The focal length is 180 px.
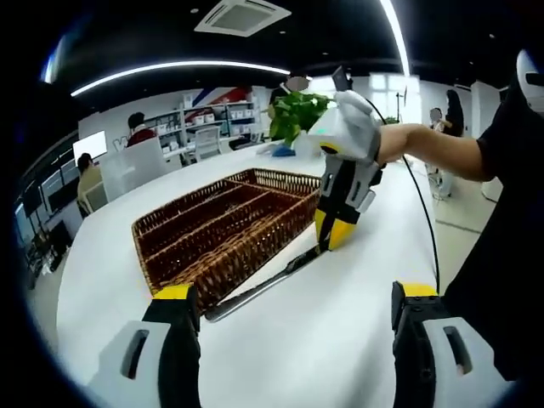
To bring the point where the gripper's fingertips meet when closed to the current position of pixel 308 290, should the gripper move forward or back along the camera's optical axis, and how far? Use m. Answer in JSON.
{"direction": "forward", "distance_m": 0.067}

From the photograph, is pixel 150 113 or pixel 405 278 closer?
pixel 405 278

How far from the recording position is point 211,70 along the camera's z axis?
10.380 feet

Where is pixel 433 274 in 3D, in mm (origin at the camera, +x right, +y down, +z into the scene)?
(196, 87, 173)

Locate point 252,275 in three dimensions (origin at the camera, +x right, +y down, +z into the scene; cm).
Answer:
(-4.7, 8.6, 21.9)

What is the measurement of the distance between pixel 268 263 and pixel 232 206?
185 millimetres

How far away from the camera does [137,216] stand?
1.337 ft

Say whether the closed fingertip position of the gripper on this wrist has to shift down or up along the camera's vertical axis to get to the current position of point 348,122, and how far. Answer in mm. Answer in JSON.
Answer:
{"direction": "up", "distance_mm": 143}

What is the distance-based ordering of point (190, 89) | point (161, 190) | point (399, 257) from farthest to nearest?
point (190, 89), point (161, 190), point (399, 257)

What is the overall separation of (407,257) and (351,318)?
0.131 metres

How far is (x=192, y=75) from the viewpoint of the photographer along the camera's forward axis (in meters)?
3.032

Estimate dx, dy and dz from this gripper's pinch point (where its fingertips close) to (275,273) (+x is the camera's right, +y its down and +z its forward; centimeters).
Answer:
(-1.3, 3.1, 9.5)

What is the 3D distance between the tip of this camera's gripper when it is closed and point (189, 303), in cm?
6.9

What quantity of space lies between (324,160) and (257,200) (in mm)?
496

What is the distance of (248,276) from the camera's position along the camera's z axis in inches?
8.49

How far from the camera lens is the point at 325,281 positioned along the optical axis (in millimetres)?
200

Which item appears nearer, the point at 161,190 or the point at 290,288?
the point at 290,288

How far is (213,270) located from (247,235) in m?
0.123

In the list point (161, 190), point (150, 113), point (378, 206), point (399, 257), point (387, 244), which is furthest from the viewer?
point (150, 113)

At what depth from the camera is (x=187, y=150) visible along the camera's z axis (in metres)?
2.406

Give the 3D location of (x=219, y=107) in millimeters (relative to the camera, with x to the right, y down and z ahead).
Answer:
(-1471, -2187, 3211)

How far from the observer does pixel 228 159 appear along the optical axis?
949 mm

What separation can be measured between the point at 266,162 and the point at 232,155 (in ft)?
1.304

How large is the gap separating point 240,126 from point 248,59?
7.073 ft

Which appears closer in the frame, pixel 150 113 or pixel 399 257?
pixel 399 257

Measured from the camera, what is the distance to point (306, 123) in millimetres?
678

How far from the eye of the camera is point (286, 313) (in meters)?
0.166
